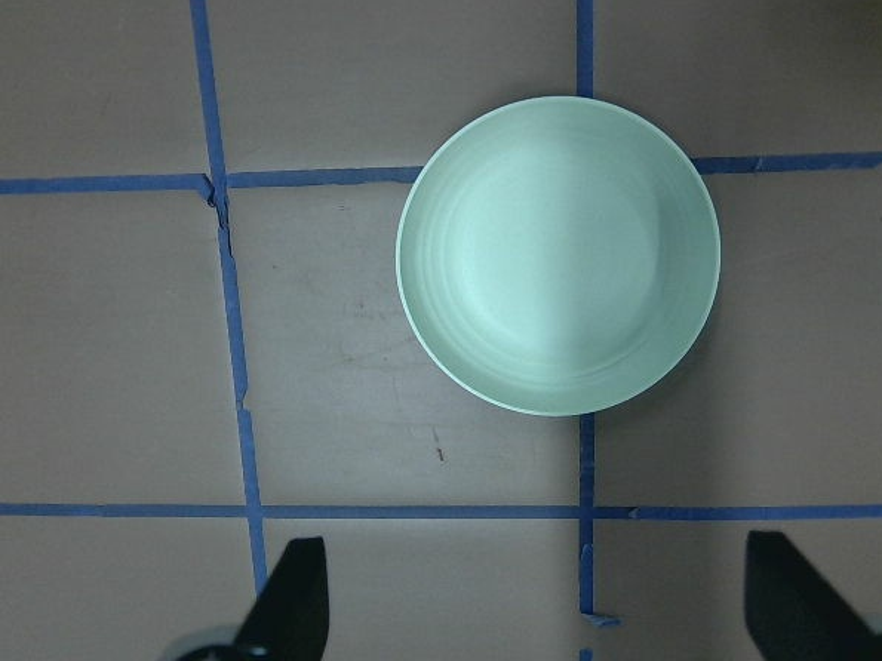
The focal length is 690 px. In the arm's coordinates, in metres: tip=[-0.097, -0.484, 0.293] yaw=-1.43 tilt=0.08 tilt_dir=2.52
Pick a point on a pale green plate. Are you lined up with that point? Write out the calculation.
Pale green plate: pixel (561, 254)
Where the gripper would land: (524, 317)
Offset right in the picture ≈ 0.024 m
Offset up in the picture ≈ 0.041 m
Picture right, in the arm's axes = (cos(yaw), sin(yaw)) = (cos(-1.43), sin(-1.43)) = (0.140, -0.990)
Picture up, in the arm's axes = (-sin(yaw), cos(yaw)) = (0.990, 0.140)
Move = offset right * picture right + offset up * picture up = 0.024 * (0.140, -0.990) + 0.041 * (0.990, 0.140) = (0.044, -0.018) m
New position = tip + move = (-0.097, -0.484) + (0.044, -0.018) = (-0.053, -0.502) m
Distance to move = sqrt(0.044^2 + (-0.018)^2) = 0.048 m
Lined up (within 0.02 m)? 0.048 >= 0.02, so no
